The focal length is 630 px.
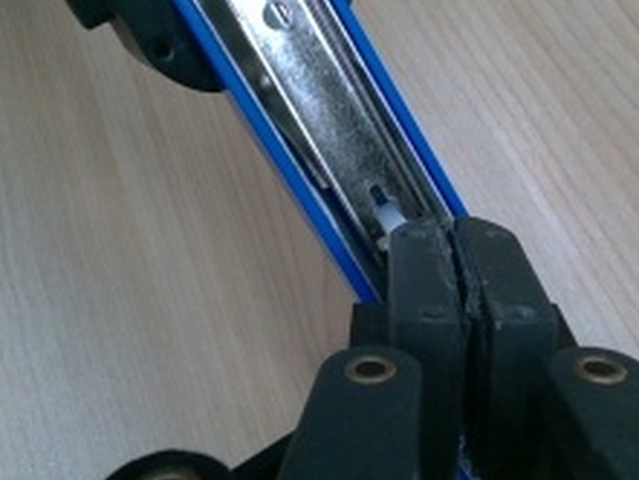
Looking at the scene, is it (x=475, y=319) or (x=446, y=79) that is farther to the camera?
(x=446, y=79)

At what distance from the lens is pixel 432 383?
7.5 centimetres

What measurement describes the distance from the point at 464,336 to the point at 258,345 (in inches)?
3.42

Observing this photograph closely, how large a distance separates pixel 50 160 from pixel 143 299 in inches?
2.03

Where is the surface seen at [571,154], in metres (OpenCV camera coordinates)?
(0.069, -0.023, 0.164)

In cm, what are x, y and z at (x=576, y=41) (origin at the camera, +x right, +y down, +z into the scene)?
(7.6, -5.9, 17.8)

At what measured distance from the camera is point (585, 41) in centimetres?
17.8

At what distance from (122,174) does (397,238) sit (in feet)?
0.361

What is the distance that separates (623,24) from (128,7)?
0.471 ft

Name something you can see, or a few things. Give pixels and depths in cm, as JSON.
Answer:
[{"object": "tray rail", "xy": [293, 67], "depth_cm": 9.6}]

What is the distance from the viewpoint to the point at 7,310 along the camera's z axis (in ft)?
0.551

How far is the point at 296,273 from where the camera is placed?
161 millimetres

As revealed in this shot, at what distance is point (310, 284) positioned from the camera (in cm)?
16.0

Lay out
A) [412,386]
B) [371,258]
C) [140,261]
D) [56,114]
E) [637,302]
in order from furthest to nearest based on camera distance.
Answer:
[56,114], [140,261], [637,302], [371,258], [412,386]

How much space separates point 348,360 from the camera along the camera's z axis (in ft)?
0.235

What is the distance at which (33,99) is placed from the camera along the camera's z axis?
0.193 metres

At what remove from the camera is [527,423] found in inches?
2.91

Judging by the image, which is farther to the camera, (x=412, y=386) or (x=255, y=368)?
(x=255, y=368)
